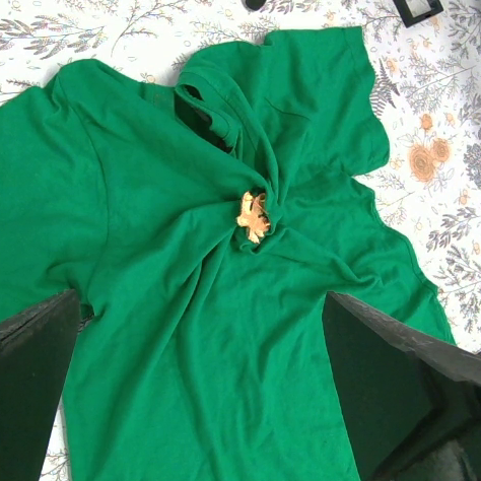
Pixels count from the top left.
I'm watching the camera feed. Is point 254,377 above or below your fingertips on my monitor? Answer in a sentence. Point 254,377 appears below the fingertips in the photo.
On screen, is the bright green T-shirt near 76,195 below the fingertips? No.
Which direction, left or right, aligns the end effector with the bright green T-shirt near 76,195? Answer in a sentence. To reach the bright green T-shirt near 76,195, the hand has to go left.
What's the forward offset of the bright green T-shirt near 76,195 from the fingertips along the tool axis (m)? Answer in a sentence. Looking down the gripper's axis, the fingertips are behind the bright green T-shirt near 76,195 by 0.168 m.
